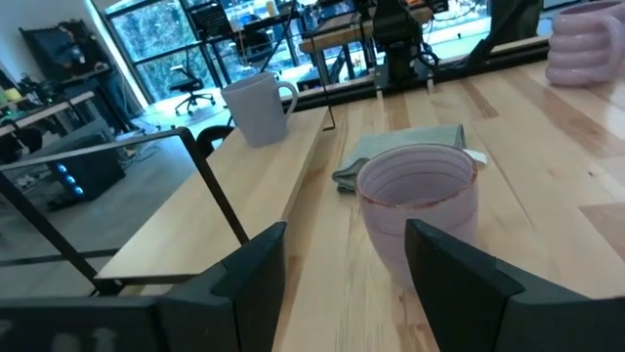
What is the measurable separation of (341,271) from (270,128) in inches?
10.91

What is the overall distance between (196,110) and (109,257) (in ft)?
9.57

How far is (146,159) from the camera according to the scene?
11.757 feet

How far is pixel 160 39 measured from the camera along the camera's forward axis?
4.43 meters

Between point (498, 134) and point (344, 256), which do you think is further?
point (498, 134)

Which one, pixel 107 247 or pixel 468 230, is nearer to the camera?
pixel 468 230

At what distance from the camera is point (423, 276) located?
0.297ft

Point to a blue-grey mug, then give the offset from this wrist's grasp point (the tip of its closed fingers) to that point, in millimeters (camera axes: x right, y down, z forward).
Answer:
[259, 109], offset (-96, -126, 373)

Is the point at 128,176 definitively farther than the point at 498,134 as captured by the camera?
Yes

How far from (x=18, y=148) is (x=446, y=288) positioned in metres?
3.74

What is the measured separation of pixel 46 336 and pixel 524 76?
2.368 feet

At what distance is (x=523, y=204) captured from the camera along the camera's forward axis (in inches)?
12.43

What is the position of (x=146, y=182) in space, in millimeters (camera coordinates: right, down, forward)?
(-1601, 30, 2984)

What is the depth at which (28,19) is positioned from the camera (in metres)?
3.40

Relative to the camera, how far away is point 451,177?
0.25m

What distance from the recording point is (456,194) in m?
0.20

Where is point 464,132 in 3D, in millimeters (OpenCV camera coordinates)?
(222, -70, 471)

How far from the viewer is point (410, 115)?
574 millimetres
